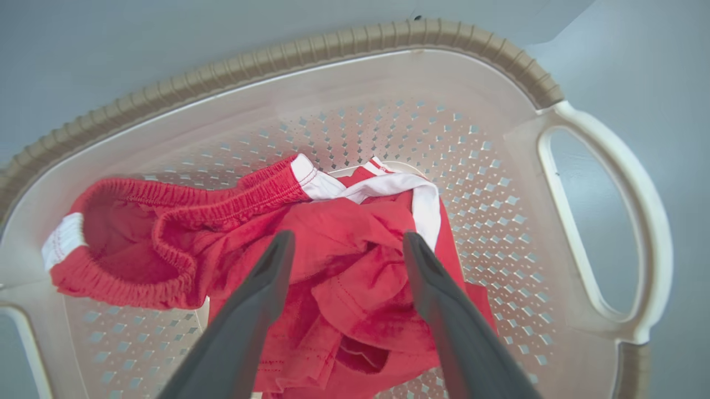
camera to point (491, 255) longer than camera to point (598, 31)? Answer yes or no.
no

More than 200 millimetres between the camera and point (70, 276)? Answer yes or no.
no

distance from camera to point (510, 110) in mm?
114 millimetres

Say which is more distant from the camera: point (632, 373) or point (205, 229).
point (205, 229)

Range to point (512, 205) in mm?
135 millimetres

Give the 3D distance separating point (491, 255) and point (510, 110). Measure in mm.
87 millimetres

